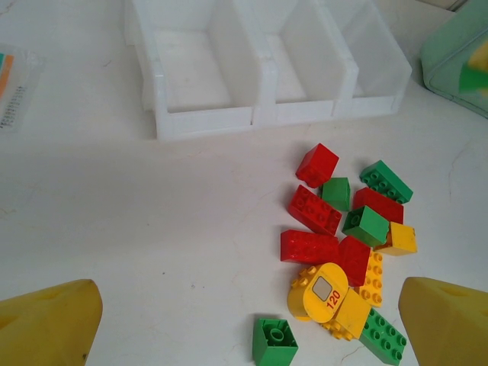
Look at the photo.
1. Would a small move of the gripper to the camera's right take it farther from the square green brick at (x=364, y=225)?
no
2. If the photo were rotated a quarter turn clockwise, would the square green brick at (x=364, y=225) end up nearer the top or bottom?
bottom
